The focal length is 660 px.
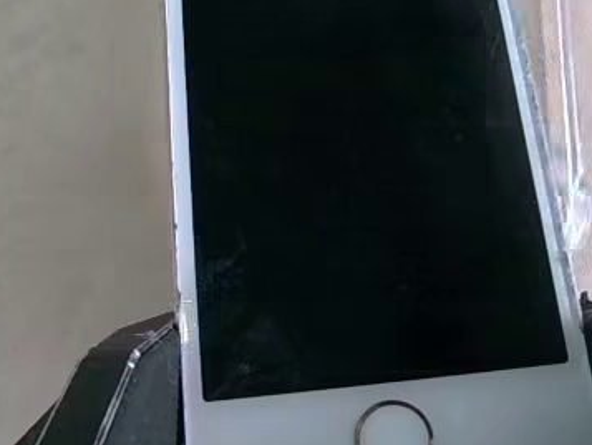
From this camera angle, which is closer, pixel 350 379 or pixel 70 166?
pixel 350 379

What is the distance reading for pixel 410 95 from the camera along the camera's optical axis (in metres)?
0.10

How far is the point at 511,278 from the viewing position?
3.51 inches

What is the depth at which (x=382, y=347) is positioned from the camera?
88 millimetres

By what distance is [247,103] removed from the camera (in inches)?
3.98

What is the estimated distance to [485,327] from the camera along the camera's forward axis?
3.44 inches

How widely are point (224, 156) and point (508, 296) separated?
4.5 centimetres

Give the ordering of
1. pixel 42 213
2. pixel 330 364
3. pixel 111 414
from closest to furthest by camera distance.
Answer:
1. pixel 111 414
2. pixel 330 364
3. pixel 42 213

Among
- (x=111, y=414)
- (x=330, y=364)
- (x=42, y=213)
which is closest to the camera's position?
(x=111, y=414)

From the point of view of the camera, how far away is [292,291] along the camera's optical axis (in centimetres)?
9.1

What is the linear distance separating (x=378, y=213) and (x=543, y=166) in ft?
0.08

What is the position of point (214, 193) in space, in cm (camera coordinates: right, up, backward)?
(-1.2, 0.4, -9.7)

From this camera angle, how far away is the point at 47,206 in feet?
0.44

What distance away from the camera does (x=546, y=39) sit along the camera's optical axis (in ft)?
0.45

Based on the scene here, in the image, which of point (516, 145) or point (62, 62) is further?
point (62, 62)

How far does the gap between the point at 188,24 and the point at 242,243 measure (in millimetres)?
38

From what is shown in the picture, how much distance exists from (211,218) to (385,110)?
0.03 meters

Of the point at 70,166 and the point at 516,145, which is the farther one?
the point at 70,166

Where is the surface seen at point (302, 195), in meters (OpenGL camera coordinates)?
(0.001, 0.004, -0.095)

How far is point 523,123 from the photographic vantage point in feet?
0.32

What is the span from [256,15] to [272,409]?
61mm

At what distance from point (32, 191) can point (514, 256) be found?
9.5cm

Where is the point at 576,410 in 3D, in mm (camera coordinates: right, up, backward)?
(37, -25, -83)
